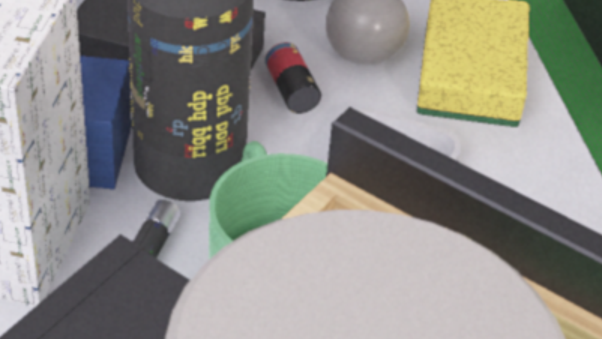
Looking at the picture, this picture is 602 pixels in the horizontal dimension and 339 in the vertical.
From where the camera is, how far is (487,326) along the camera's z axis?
22.3cm

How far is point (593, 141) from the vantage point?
7.101 feet

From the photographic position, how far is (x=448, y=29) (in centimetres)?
94.7

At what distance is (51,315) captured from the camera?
0.39m

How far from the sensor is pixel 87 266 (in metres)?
0.40

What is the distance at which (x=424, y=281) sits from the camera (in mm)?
230

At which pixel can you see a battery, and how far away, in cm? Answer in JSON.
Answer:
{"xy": [293, 78], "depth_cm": 90.4}

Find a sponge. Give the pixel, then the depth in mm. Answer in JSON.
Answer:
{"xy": [475, 59], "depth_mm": 923}

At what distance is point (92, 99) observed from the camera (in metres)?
0.82

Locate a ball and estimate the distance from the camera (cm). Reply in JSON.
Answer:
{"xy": [367, 24], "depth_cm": 91.5}
